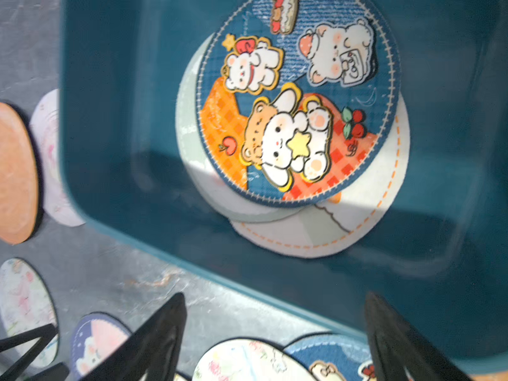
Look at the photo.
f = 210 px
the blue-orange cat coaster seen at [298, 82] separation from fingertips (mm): 156
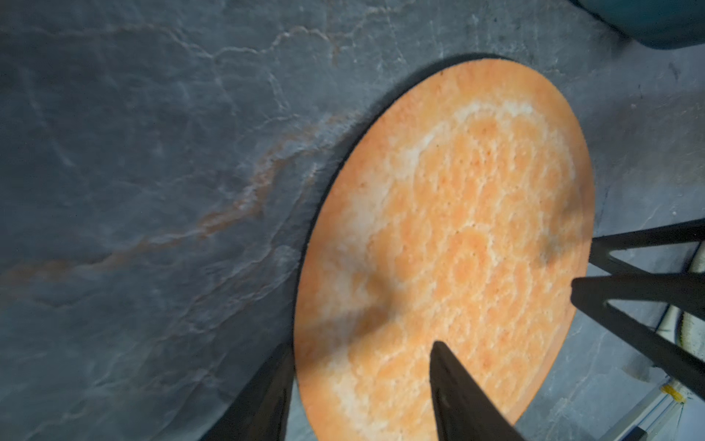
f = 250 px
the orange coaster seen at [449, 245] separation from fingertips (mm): 62
